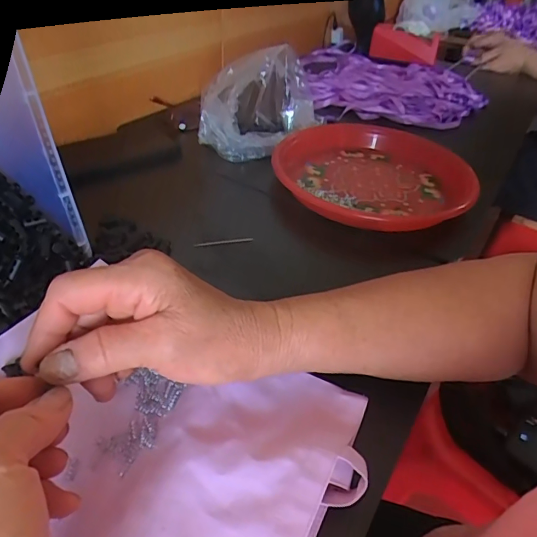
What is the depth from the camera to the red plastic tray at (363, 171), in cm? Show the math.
Opposite edges: (271, 161), (480, 193)
Real span across the view ~ 25.5 cm
Apparent span = sqrt((480 - 271)**2 + (193 - 161)**2) = 211 px
Focal length ~ 440 px
Depth = focal length * real span / apparent span = 440 * 25.5 / 211 = 53.2 cm
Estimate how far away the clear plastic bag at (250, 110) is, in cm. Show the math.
Opposite edges: (197, 134), (311, 97)
Real span across the view ~ 15.4 cm
Apparent span = sqrt((311 - 197)**2 + (134 - 97)**2) = 120 px
Depth = focal length * real span / apparent span = 440 * 15.4 / 120 = 56.5 cm
